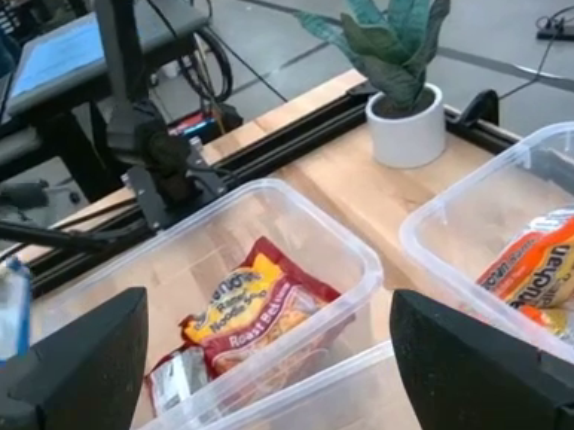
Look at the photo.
Is the packet at 539,276 sitting left or right of the fingertips?
[a] left
[b] right
Answer: [b]
If the gripper moves 30 cm in the direction it points, is it still short of the packet at 539,276, or not?
[a] Yes
[b] No
Answer: [b]
